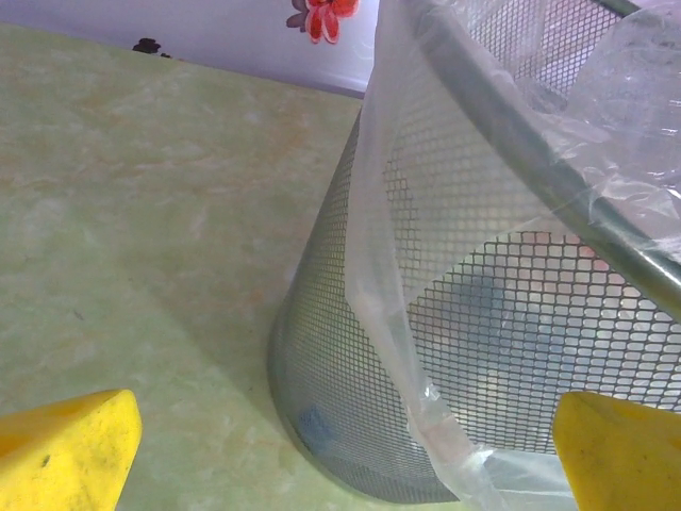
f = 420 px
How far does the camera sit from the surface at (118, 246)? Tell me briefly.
Somewhere near 13.5 inches.
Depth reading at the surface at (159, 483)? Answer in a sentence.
The surface at (159, 483) sits about 10.3 inches away.
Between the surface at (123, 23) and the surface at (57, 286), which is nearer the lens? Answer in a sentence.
The surface at (57, 286) is closer to the camera.
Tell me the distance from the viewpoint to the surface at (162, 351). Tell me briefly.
Roughly 12.1 inches from the viewpoint.
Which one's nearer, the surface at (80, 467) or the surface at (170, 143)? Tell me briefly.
The surface at (80, 467).
